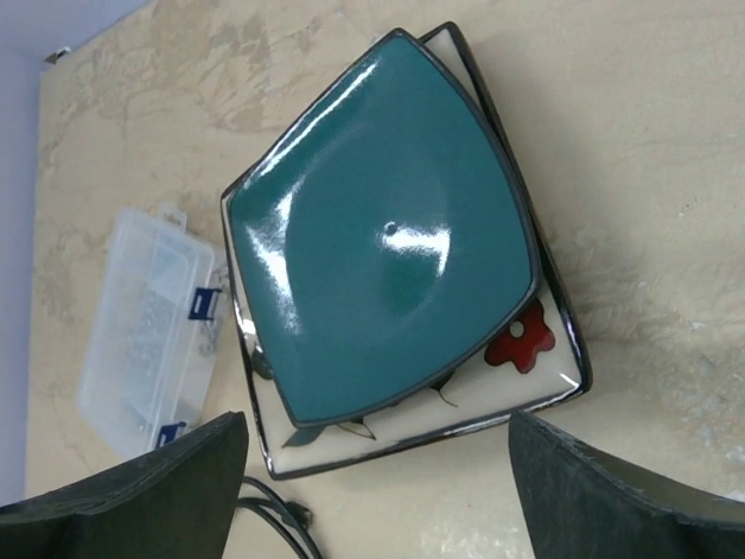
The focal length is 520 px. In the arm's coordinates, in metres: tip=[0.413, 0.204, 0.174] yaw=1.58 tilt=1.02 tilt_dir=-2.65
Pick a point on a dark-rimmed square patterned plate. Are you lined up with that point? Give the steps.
Dark-rimmed square patterned plate: at (517, 350)
Going straight down, the gripper lands at: (524, 391)
Offset right in the picture ≈ -0.004 m
Offset up in the picture ≈ 0.019 m
Picture right, in the arm's axes = (cos(yaw), sin(yaw)) = (cos(1.58), sin(1.58)) = (-0.009, 1.000)
Picture up, in the arm's axes = (-sin(yaw), cos(yaw)) = (-1.000, -0.009)
Move = offset right × picture right + offset up × picture up = -0.004 × (-0.009, 1.000) + 0.019 × (-1.000, -0.009) = (-0.019, -0.004) m
Target = tip + move = (0.413, 0.204) + (-0.019, -0.004) = (0.394, 0.200) m
Distance to move = √((-0.019)² + (-0.004)²) = 0.019 m
Lined up (within 0.02 m)? 0.019 < 0.02, so yes
